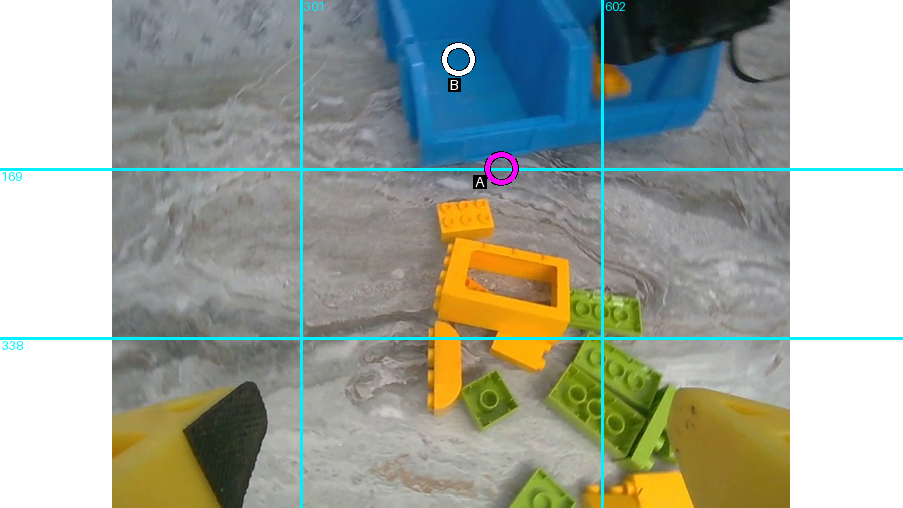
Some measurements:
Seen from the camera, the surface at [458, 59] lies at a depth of 51.4 cm.
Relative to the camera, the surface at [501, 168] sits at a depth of 43.4 cm.
